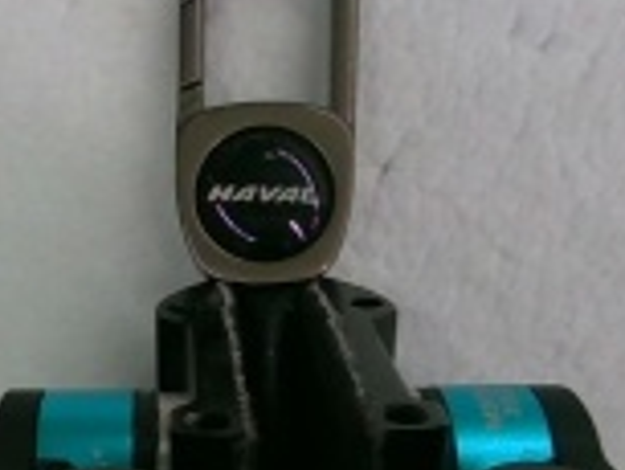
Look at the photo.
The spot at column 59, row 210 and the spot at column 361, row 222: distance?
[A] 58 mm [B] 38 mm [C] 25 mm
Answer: B
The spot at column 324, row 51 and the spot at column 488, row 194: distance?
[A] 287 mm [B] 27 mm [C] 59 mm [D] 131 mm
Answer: B
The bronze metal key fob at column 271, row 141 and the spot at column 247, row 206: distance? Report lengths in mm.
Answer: 7 mm.
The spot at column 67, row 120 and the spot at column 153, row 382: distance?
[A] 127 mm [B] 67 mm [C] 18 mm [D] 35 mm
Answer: D
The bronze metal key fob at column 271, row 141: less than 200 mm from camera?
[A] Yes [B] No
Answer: A
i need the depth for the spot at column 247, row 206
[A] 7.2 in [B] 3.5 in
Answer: B
